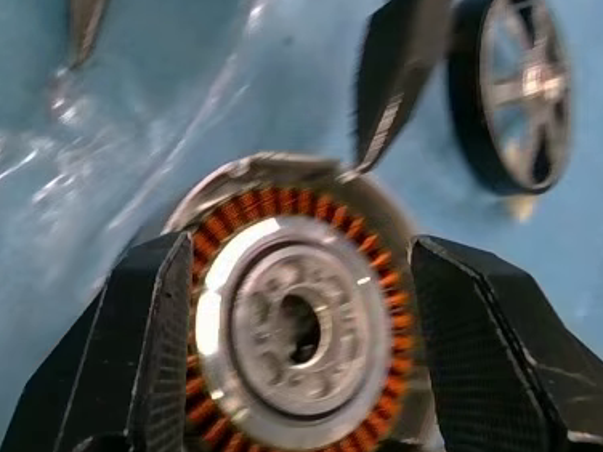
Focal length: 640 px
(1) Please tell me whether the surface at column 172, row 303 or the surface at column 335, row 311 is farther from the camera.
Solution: surface at column 335, row 311
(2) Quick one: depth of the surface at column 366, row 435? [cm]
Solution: 14.2
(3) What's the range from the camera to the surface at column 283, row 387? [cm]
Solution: 13.3
